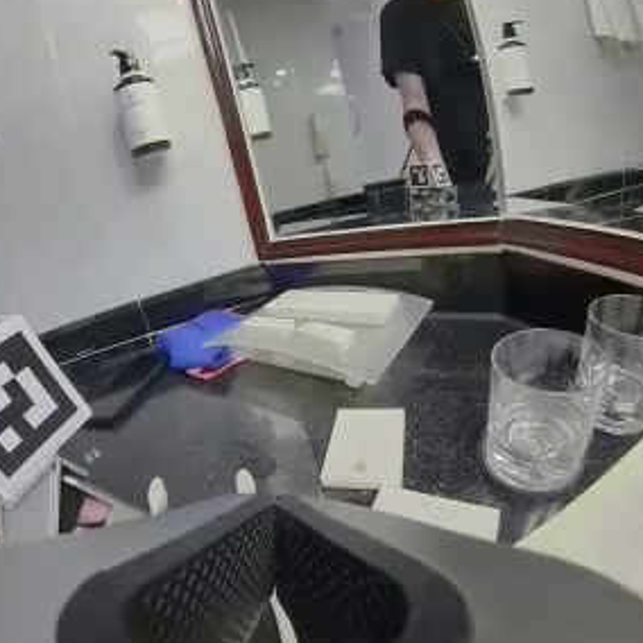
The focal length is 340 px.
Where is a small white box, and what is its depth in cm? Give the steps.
Pixel: (363, 451)
Edge pixels: (329, 450), (401, 450)
Span in pixels = 401 − 329 = 72 px
Real span ≈ 5.9 cm
Distance = focal length × real span ÷ span in pixels = 340 × 5.9 ÷ 72 = 27.9 cm
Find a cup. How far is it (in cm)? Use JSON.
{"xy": [551, 374], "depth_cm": 21.4}
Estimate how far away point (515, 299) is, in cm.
37.7
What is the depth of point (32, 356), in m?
0.146
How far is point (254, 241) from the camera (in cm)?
58.7
